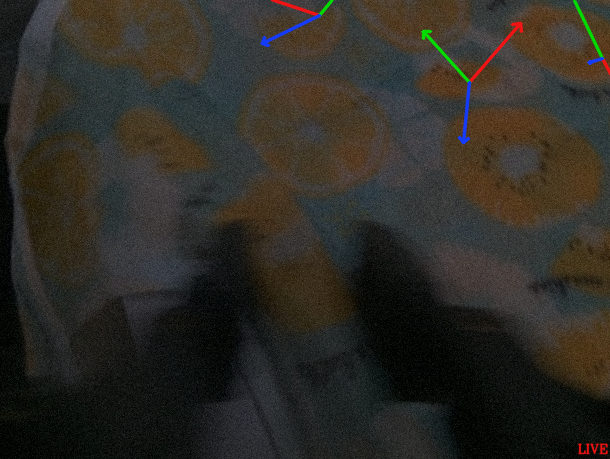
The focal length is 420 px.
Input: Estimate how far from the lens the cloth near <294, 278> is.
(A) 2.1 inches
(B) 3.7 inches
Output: B
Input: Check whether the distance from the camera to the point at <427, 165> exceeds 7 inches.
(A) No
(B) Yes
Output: A
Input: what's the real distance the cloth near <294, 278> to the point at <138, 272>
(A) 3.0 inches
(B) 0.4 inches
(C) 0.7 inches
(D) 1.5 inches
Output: D
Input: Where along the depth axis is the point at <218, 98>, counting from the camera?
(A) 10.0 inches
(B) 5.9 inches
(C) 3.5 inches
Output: B
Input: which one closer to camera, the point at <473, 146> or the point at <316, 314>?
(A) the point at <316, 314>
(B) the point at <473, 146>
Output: A
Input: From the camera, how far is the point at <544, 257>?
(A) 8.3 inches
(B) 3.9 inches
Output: B
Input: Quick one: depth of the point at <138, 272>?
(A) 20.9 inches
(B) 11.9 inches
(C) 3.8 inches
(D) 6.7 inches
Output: C
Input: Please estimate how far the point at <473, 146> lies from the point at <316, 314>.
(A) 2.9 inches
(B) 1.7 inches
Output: A
